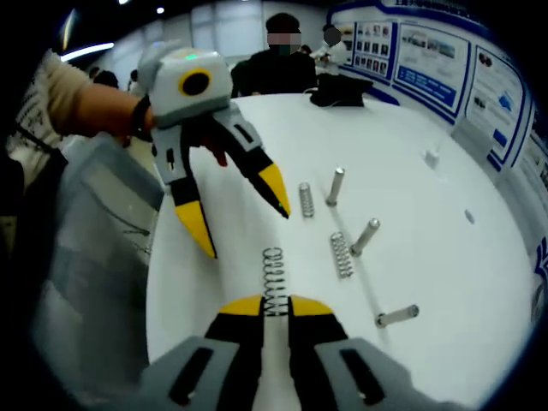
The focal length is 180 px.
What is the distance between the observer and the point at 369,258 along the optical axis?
18.8cm

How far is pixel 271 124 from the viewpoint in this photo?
0.403m

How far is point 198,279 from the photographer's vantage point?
17.3cm

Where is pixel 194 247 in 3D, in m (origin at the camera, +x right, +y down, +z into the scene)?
(-0.099, 0.043, 0.198)

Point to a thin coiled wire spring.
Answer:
(271, 275)

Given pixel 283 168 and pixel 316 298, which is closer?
pixel 316 298

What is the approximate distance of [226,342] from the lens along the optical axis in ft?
0.165

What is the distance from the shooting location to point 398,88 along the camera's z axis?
66.86 inches

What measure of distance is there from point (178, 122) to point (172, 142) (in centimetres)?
2.2

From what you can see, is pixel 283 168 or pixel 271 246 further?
pixel 283 168

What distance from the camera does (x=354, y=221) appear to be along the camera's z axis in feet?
0.727

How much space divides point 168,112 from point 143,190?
17.9cm

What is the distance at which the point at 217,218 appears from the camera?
22.6 centimetres

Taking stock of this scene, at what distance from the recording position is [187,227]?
0.123 metres

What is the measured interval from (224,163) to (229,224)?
2.98 inches

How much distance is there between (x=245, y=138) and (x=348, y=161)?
0.223m

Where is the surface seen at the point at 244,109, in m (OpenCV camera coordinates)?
(-0.102, -0.321, 0.492)

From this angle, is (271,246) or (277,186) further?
(271,246)
